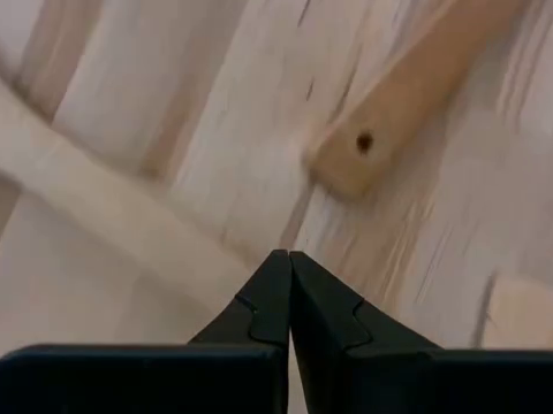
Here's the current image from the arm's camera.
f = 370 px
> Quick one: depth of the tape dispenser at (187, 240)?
This image doesn't seem to have a tape dispenser in it.
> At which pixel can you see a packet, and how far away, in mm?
There isn't a packet in this view.
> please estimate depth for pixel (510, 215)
I'd say 150mm.
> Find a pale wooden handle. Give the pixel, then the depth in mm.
(68, 173), 112mm
